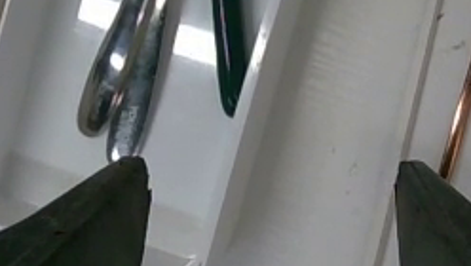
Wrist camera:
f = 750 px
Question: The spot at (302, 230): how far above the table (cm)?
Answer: 0.0 cm

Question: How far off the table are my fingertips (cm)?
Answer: 15.3 cm

